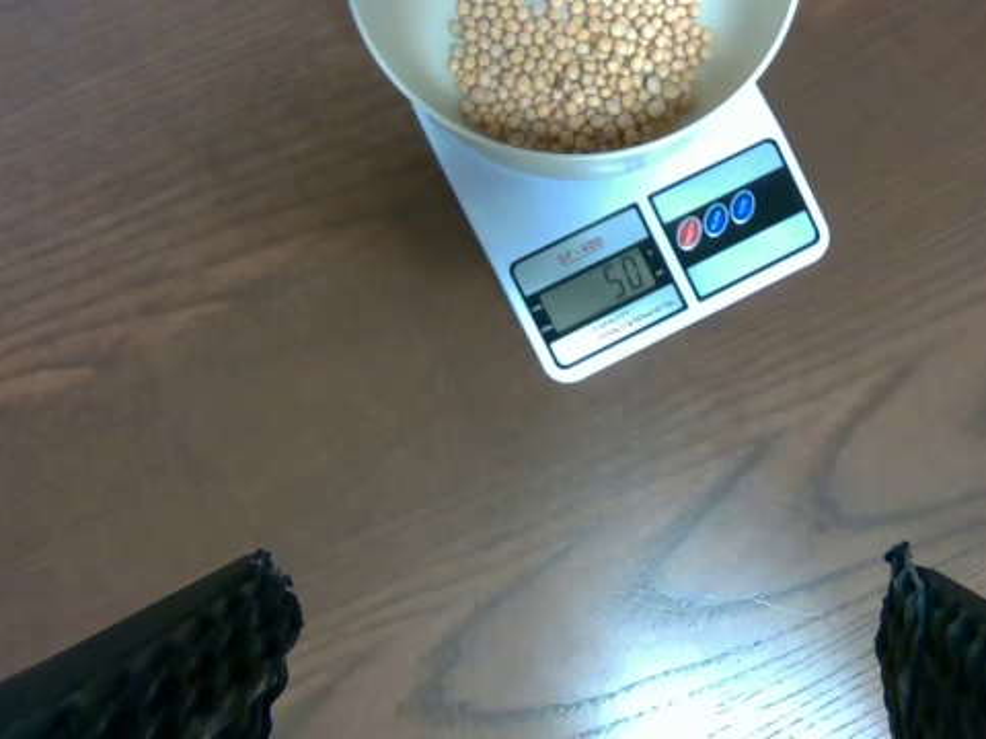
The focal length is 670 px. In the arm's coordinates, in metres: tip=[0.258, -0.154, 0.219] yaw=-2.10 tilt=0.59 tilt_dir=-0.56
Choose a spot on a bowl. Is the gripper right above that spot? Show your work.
Bowl: at (409, 76)
Where the gripper would land: (581, 501)
Gap right in the image ≈ -0.068 m
Gap up in the image ≈ 0.163 m
Image right, in the arm's axes = (cos(yaw), sin(yaw)) = (cos(-2.10), sin(-2.10)) = (-0.505, -0.863)
Image up, in the arm's axes = (-sin(yaw), cos(yaw)) = (0.863, -0.505)
Move = gap right × image right + gap up × image up = -0.068 × (-0.505, -0.863) + 0.163 × (0.863, -0.505) = (0.175, -0.024) m
Target = tip + move = (0.258, -0.154) + (0.175, -0.024) = (0.433, -0.178) m
Distance to move = √(0.175² + (-0.024)²) = 0.177 m
Lined up (within 0.02 m)? 0.177 ≥ 0.02, so no
